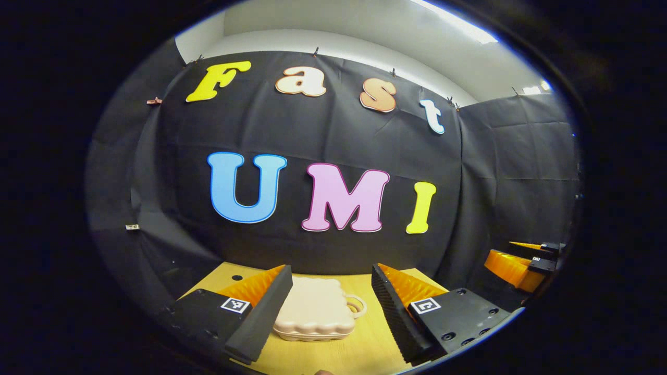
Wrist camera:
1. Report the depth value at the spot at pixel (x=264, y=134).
24.1 in
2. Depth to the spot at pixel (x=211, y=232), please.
24.2 in
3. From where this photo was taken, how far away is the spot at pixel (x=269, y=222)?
25.2 in
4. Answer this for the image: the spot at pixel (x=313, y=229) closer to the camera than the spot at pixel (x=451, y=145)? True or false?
true
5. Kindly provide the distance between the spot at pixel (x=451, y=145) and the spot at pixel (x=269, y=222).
45.3 in
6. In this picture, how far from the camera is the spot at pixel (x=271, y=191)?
24.7 in
